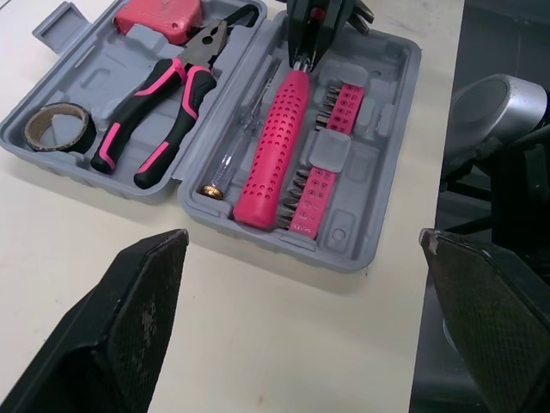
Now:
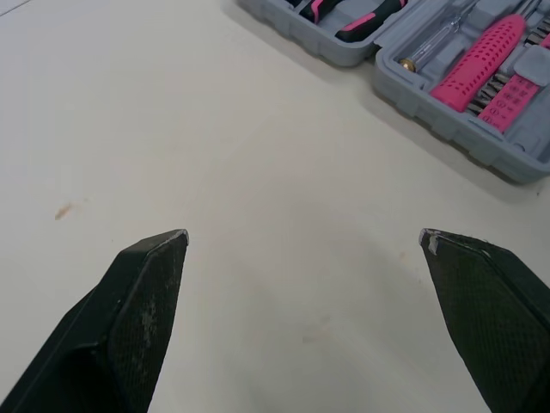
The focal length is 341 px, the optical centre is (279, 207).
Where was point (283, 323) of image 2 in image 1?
out of view
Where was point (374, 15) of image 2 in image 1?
[167, 143]
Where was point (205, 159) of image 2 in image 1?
hidden
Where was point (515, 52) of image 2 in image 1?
[309, 140]
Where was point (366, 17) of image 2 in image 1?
[160, 148]
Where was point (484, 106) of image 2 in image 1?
[294, 209]
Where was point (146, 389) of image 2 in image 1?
on the gripper
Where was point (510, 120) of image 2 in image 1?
[319, 219]
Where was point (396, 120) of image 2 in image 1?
[223, 244]
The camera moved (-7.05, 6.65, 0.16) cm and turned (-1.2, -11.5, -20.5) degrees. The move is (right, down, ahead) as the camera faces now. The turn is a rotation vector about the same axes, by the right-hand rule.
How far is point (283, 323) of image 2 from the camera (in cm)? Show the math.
Same point in image 1: out of view, so can't triangulate
Estimated depth ≈ 15.5 cm
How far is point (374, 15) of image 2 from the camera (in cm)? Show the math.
Same point in image 1: (167, 143)
Lens distortion: small
Corrected for the turn = (167, 143) rotated by (1.2, 11.5, 20.5) degrees = (267, 116)
Disparity in x = 267 - 374 = -107 px
Pixels from centre = 267 - 279 = -12 px
Depth = (focal length × move right - pixels from centre × move ahead) / disparity = (341 × (-7.05) - (-12) × 0.16) / (-107) = (-2404.05 - (-1.92)) / (-107) = -2402.13 / (-107) = 22.4 cm
